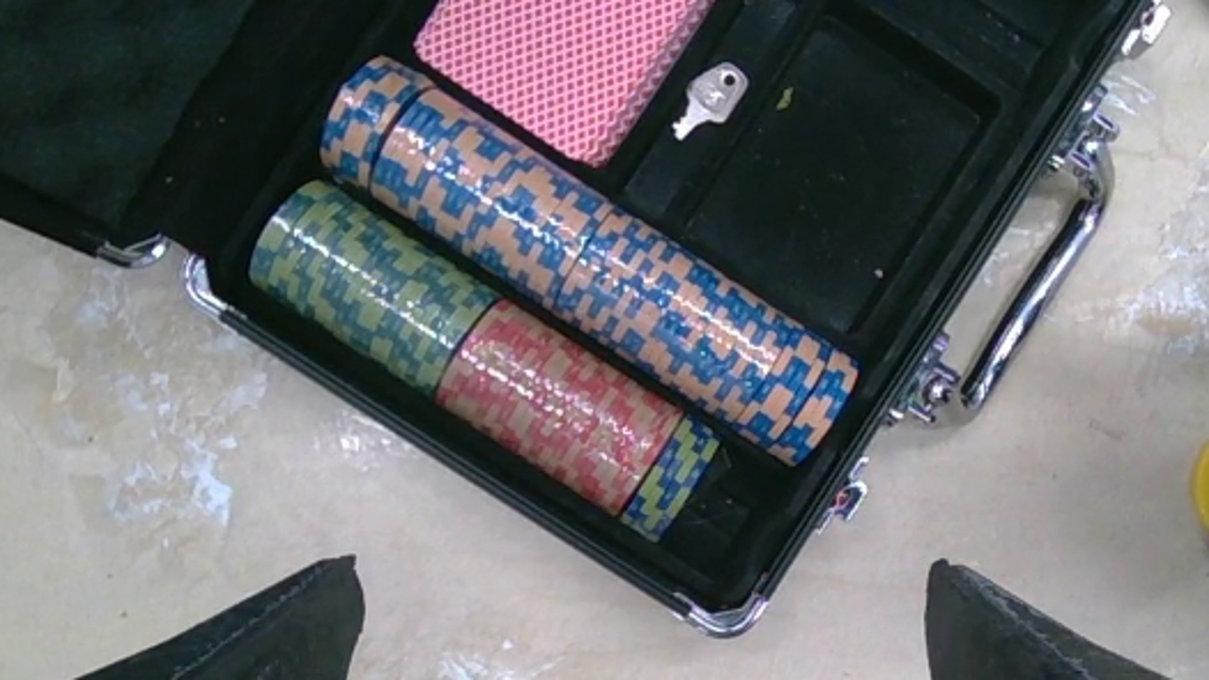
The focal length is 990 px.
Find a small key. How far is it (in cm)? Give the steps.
Pixel: (706, 93)
Opposite edges: (674, 136), (739, 71)
Size in pixels = sqrt((739 - 674)^2 + (136 - 71)^2) = 92 px
True size ≈ 3.2 cm
Depth = focal length * true size / size in pixels = 990 * 3.2 / 92 = 34.4 cm
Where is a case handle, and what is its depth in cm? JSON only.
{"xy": [1026, 306], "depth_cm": 33.8}
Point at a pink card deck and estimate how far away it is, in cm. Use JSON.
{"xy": [587, 1], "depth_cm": 31.2}
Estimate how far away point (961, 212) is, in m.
0.316
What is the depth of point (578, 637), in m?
0.342
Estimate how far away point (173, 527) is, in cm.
33.4
